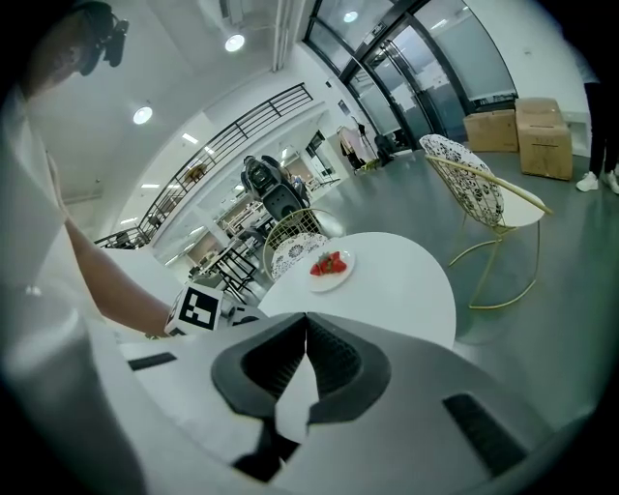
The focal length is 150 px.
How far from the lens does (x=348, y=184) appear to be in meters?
4.028

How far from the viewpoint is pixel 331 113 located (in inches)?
141.95

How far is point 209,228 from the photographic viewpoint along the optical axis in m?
4.245

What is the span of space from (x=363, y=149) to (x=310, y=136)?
8.869ft

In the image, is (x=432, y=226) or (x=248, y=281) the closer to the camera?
(x=432, y=226)

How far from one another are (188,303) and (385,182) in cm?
320.2

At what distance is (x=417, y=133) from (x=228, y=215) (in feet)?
18.973

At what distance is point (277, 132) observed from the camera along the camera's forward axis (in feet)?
12.157

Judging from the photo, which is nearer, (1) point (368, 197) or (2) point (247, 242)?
(1) point (368, 197)

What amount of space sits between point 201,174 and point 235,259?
3.220 meters

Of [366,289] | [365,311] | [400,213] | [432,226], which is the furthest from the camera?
[400,213]

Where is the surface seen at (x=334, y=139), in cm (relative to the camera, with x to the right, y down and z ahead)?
(81.5, -339.5, 413.3)

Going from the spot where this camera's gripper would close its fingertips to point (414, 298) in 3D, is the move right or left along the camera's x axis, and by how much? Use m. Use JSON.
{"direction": "right", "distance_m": 0.170}

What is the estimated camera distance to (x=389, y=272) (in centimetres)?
26.0

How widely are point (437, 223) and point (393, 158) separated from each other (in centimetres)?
301.6

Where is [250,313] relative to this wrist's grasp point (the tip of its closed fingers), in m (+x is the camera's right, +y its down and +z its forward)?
(-0.100, 0.076, 0.139)

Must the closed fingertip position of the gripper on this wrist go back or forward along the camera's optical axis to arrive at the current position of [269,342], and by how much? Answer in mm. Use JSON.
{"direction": "back", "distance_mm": 41}

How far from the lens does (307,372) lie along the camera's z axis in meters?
0.195

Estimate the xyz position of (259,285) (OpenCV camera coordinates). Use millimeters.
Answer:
(-851, 720, 2398)

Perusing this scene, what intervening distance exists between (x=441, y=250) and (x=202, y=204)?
5607 millimetres

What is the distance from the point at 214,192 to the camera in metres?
4.030

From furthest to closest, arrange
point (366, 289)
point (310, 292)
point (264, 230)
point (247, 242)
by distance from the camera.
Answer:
point (247, 242) > point (264, 230) > point (310, 292) > point (366, 289)

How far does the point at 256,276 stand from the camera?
2.805 meters

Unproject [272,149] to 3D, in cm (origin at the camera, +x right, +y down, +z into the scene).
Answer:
(-123.7, -318.6, 434.4)

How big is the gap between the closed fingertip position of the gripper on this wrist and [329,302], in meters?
0.209

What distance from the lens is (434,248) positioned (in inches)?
40.43

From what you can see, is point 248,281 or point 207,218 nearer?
point 248,281
